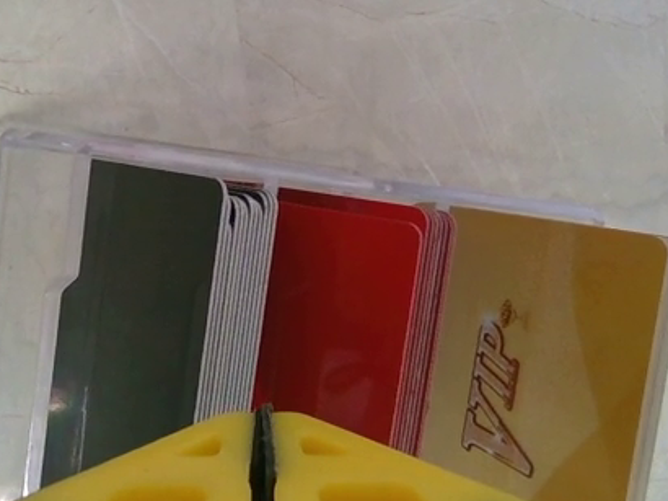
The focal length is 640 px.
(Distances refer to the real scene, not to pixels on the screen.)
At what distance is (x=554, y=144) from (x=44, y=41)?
154 millimetres

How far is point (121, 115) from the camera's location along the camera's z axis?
0.15m

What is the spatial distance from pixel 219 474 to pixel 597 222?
0.602ft

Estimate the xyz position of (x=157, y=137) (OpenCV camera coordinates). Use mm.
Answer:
(-44, -28, 153)

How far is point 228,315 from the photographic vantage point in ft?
0.35

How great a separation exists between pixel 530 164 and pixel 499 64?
3.3 cm

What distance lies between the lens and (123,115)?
148mm

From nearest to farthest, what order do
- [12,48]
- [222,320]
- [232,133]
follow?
1. [222,320]
2. [12,48]
3. [232,133]

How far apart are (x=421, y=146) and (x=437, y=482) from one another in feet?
0.42

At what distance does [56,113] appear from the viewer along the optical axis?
14.1 cm

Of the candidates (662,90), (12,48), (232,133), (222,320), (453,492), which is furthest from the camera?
(662,90)

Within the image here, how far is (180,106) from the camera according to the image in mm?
154

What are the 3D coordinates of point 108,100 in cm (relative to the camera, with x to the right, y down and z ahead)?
(-5.4, -3.6, 14.6)

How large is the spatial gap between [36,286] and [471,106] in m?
0.13

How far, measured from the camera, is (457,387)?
126mm

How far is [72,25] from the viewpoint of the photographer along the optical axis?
0.457 ft

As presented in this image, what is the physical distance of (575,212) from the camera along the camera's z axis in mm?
218

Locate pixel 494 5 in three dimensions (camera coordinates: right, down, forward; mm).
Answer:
(47, -73, 192)

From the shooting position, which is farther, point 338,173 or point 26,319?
point 338,173

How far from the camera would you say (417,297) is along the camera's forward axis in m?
0.12

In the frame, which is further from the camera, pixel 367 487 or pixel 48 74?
pixel 48 74

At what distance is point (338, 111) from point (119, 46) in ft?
0.20
